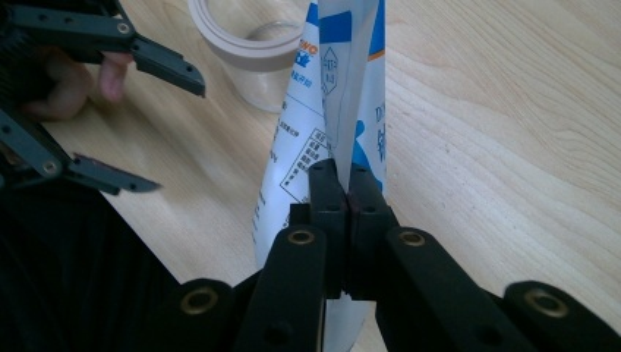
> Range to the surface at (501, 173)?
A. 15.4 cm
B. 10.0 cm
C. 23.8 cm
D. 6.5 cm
C
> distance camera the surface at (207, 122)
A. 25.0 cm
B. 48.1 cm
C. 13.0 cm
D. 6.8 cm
A
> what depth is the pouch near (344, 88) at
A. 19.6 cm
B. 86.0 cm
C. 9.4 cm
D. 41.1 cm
C
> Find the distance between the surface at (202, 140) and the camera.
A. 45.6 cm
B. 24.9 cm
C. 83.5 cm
B
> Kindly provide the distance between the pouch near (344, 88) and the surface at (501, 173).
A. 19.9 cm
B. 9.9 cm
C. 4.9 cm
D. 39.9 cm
A
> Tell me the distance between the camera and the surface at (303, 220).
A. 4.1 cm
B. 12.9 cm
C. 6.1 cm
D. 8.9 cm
D
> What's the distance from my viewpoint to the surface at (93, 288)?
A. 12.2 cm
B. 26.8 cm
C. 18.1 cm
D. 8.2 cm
B
